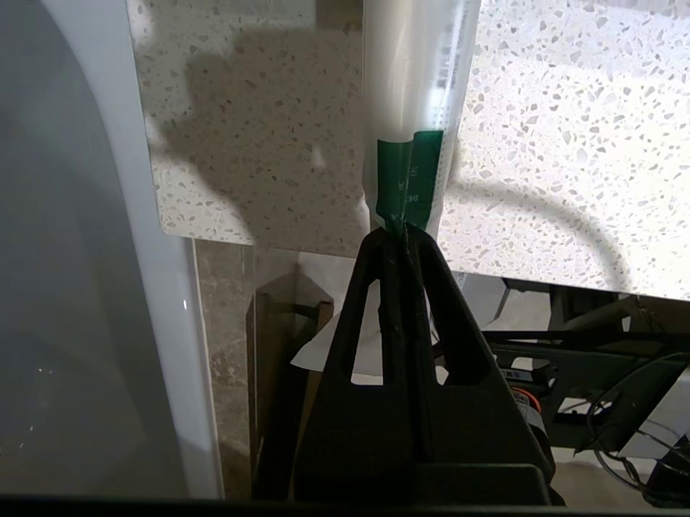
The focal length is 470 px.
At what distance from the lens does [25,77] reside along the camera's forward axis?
0.85 metres

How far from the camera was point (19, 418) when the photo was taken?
1477 mm

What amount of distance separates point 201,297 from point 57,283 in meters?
0.73

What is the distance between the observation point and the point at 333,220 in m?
0.27

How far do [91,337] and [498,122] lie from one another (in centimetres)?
134.9

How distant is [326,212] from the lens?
263 millimetres

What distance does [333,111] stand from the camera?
0.23m

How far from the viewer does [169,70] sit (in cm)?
22.3

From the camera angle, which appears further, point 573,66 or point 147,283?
point 147,283

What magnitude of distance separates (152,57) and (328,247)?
0.429 ft

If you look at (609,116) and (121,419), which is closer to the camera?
(609,116)

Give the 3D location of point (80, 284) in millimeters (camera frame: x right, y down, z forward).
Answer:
(-652, 65, 1171)

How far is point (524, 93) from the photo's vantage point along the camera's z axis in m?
0.21

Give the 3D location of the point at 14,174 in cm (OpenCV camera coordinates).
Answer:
(-68.0, -17.4, 98.2)

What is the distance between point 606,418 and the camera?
465mm

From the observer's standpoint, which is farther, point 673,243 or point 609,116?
point 673,243

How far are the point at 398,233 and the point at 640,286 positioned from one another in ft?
0.72
